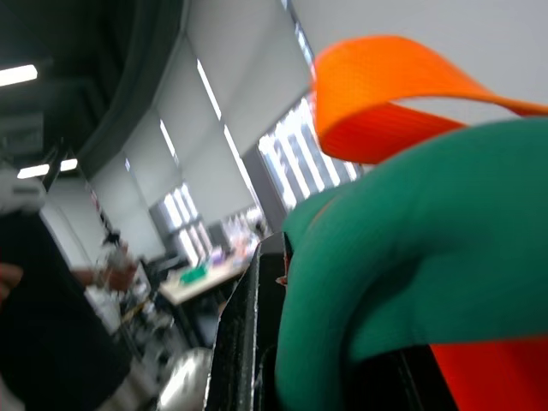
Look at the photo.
- I'm wondering how far pixel (113, 396) is from pixel (52, 390). [mm] Roughly is fine. Tell me briefly.
- The distance is about 164 mm.
- For the log: distance between pixel (88, 346) and pixel (255, 286)? [mm] Roughly is fine. Tell me briefly.
- It's about 1131 mm.
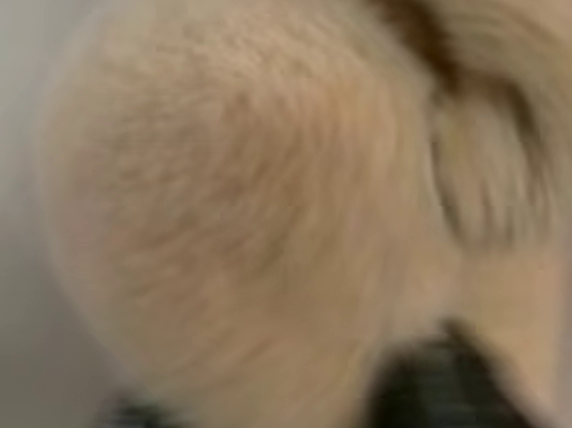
- I'm wondering how far pixel (439, 265) is from pixel (389, 287). [mm] Roughly is fine. Tell me briefly.
- The distance is about 8 mm.
- For the log: distance between pixel (147, 123) and pixel (247, 155)? [mm] Roughly is fine. Tell me briefly.
- It's about 9 mm.
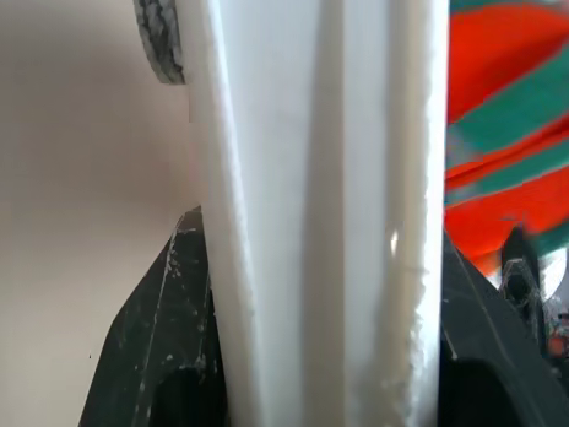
- I'm wondering how far pixel (191, 279) is from pixel (331, 115). [mm] Roughly is fine. Tell me briefly.
- The distance is about 29 mm.
- For the log: distance between pixel (541, 59) and pixel (194, 325)? [mm] Roughly is fine. Tell me briefly.
- It's about 378 mm.
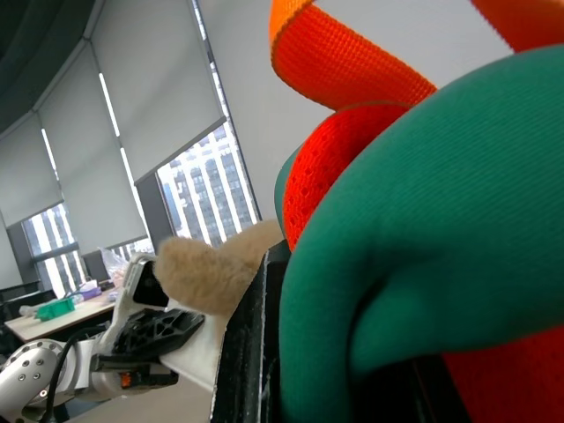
- I'm wondering how far pixel (77, 353) is from pixel (332, 84). [mm] Roughly is fine. Tell me briefly.
- The distance is about 357 mm.
- For the log: distance between pixel (371, 101) and pixel (397, 226)? [mm] Roughly is fine. Tell me briefly.
- It's about 42 mm.
